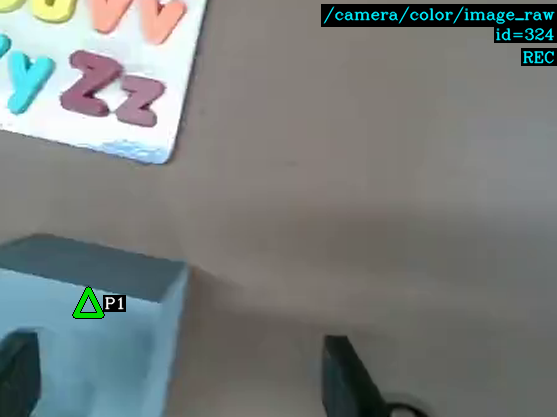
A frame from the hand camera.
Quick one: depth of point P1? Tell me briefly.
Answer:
Looking through the camera, point P1 is about 196 millimetres away.
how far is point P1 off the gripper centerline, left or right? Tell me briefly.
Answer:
Taken left-right from the claw, point P1 is located 42 millimetres left.
